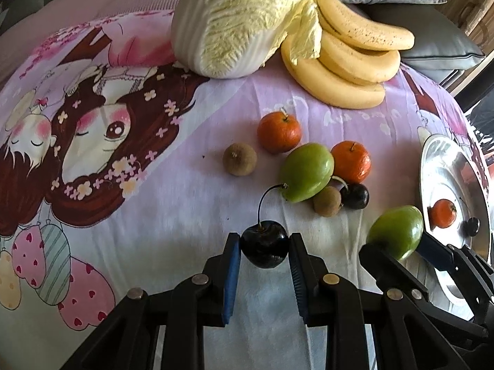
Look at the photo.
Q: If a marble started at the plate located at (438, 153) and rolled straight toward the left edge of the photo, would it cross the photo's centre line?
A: yes
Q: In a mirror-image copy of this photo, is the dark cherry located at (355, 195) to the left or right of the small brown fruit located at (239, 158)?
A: left
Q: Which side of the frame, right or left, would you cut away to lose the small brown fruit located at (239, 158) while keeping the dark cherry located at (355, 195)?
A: left
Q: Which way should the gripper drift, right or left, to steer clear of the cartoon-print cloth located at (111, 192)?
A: right
